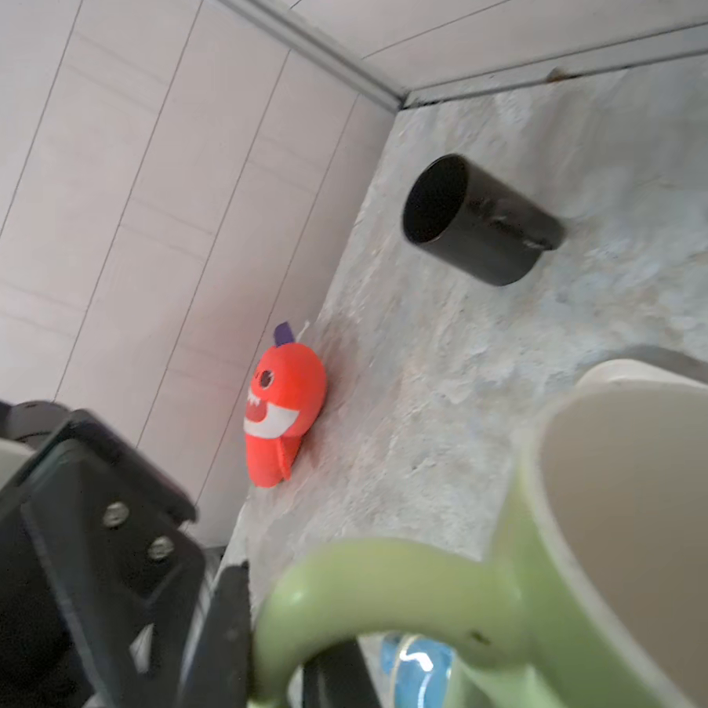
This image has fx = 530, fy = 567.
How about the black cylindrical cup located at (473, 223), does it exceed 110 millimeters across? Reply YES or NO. NO.
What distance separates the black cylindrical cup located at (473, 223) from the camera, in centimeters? About 43.4 centimeters.
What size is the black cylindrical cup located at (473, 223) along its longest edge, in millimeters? About 128 millimeters.
